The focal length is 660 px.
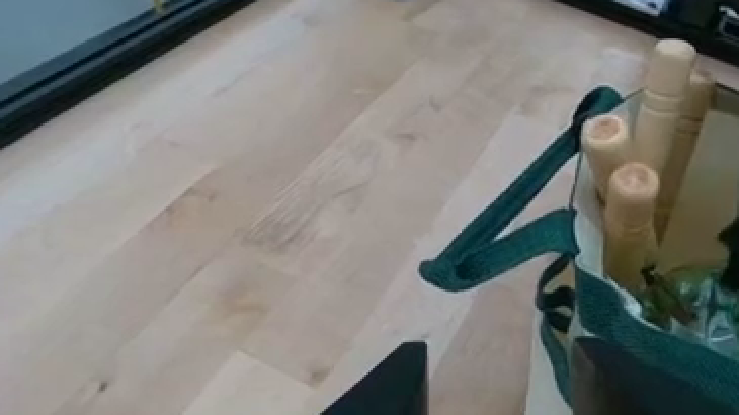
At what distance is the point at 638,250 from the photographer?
0.786ft

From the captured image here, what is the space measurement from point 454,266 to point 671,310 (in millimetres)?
85

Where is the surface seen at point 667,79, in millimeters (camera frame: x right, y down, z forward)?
(124, -53, 265)

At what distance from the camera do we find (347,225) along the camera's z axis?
412mm

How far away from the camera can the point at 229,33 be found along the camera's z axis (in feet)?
1.85

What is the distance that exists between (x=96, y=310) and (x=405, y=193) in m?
0.20

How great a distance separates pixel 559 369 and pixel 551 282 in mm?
39

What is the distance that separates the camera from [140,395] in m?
0.31

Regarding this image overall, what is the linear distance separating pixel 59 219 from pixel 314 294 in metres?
0.15

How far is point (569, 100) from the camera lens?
550 millimetres

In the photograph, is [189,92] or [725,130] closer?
[725,130]

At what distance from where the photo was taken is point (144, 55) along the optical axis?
20.27 inches

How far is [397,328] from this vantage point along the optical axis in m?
0.36

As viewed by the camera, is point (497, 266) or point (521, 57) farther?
point (521, 57)

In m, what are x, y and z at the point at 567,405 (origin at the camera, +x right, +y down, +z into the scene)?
(0.070, 0.070, 0.221)

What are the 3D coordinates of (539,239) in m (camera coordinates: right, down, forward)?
(0.056, 0.011, 0.212)

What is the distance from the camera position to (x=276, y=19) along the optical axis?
0.59m

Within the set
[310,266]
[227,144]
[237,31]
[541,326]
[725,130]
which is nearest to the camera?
[541,326]

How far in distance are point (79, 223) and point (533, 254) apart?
0.28 meters

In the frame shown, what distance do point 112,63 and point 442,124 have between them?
0.24 m

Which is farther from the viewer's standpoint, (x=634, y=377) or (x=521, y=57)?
(x=521, y=57)

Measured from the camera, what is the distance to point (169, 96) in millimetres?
490

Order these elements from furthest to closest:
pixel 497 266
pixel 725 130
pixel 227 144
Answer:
1. pixel 227 144
2. pixel 725 130
3. pixel 497 266
